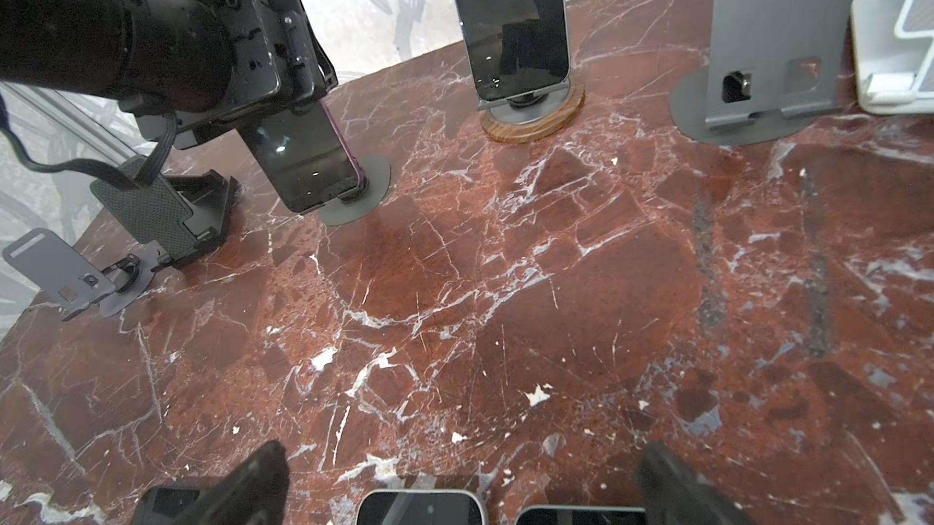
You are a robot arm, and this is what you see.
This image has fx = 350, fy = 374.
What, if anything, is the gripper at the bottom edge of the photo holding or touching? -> The gripper at the bottom edge does not appear to be holding or touching anything.
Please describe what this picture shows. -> The picture shows a reddish-brown marble surface with white veins, on which several phones and device stands are arranged, with black robotic equipment reaching in at the upper left.
How big is the gap between the gripper tips and the phone located at <307, 158> in centimeters? Round it. -> 25
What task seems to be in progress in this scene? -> The task seems to be placing phones onto stands.
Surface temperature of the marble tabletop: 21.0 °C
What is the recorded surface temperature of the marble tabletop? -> The recorded surface temperature of the marble tabletop is 21.0 °C.
Operator question: how far should I jog the arm left/right and up/down to center on the wood-ringed stand located at <533, 115> in centimeters? Round it. -> 7 to the right and 5 up
Going 40 centimeters along the direction the fingers point: short of the wood-ringed stand located at <533, 115> still? -> No
